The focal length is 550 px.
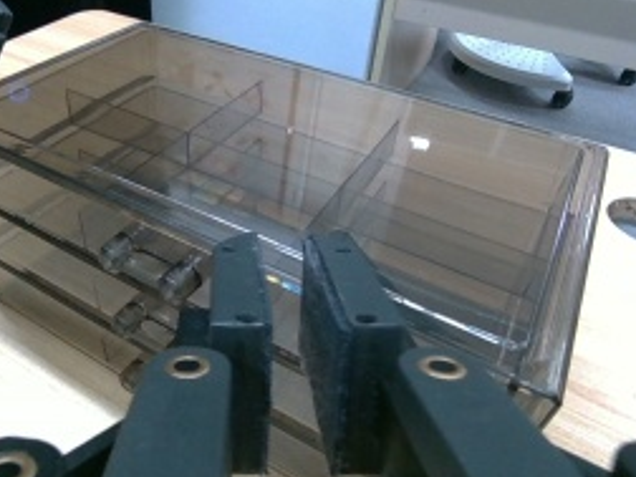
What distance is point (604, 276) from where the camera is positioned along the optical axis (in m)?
0.33

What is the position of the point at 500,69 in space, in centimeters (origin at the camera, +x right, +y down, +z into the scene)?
(53.3, -50.4, 173.7)

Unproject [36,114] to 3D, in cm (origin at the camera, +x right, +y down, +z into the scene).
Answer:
(-12.9, -5.7, 23.6)

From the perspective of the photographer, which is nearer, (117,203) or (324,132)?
(117,203)

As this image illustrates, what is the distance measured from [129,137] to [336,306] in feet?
0.84

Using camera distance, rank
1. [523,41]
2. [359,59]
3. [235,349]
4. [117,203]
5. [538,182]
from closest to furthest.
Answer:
[235,349] < [117,203] < [538,182] < [523,41] < [359,59]

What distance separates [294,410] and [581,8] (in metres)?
1.33

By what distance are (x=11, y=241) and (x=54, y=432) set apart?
83 mm

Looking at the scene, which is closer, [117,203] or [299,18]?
[117,203]

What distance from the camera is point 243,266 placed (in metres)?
0.09

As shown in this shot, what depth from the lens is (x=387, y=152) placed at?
0.26m

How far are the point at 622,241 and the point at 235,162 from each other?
0.765 ft

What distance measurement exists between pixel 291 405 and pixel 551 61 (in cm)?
181.4

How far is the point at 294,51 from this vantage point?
1.47m

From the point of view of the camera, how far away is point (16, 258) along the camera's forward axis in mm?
224

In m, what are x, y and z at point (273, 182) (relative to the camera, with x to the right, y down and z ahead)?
(-0.025, -0.030, 0.297)

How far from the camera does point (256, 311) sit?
0.242 ft

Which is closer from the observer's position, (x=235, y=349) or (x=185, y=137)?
(x=235, y=349)

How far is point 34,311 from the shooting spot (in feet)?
0.80

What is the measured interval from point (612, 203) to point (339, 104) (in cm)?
21.9

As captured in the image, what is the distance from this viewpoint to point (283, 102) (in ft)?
0.89

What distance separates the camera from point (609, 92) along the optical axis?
5.955 ft

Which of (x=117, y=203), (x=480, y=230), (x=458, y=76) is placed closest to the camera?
(x=117, y=203)
